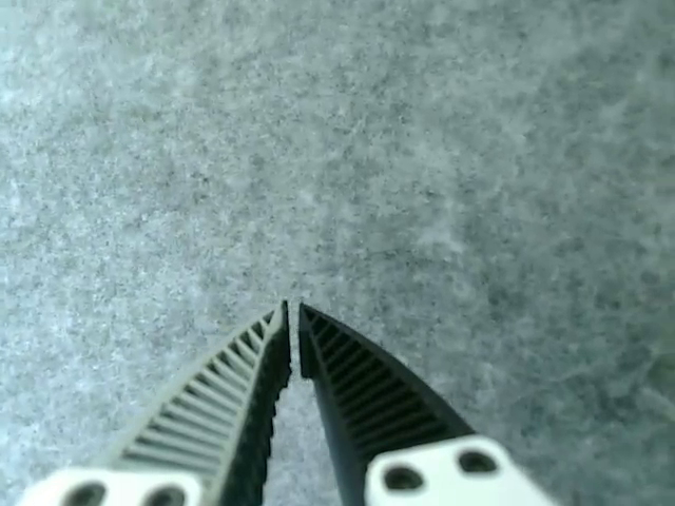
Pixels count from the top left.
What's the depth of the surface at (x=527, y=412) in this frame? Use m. 0.146
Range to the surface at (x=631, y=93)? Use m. 0.147
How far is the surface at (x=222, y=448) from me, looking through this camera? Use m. 0.081
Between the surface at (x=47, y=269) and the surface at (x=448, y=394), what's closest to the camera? surface at (x=448, y=394)
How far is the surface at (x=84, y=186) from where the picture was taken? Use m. 0.188
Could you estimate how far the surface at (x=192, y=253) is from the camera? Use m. 0.176
